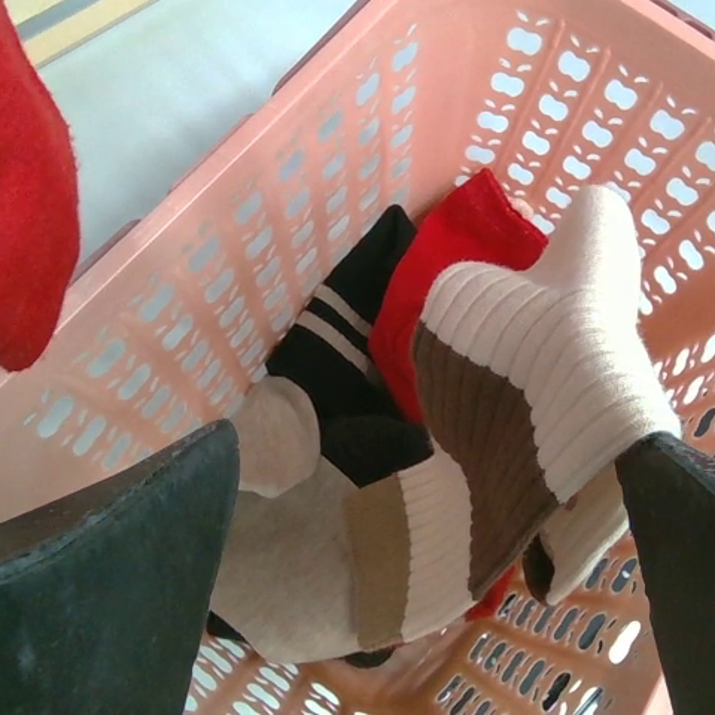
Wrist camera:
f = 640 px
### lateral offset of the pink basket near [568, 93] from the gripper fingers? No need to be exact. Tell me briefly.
58 mm to the right or so.

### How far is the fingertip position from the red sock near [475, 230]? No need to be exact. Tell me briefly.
202 mm.

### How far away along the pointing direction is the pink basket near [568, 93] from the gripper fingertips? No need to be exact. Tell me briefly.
174 mm from the fingertips.

